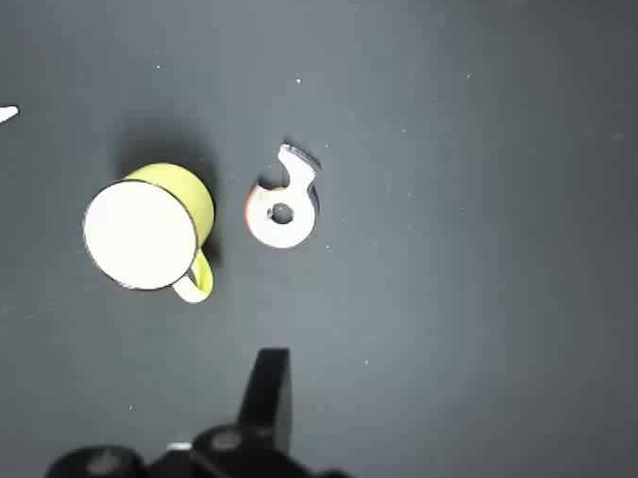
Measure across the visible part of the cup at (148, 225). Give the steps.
Real size ≈ 10.7 cm
Opposite edges: (147, 289), (149, 166)
Size in pixels = √((149 - 147)² + (289 - 166)²) = 123 px
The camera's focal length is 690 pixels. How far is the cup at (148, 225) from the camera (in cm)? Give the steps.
Depth = focal length × real size / size in pixels = 690 × 10.7 / 123 = 60.0 cm
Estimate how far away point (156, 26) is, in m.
0.578
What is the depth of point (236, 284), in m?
0.670
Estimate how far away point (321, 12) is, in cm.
56.6
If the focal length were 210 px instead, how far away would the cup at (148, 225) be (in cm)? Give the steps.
Depth = focal length × real size / size in pixels = 210 × 10.7 / 123 = 18.3 cm
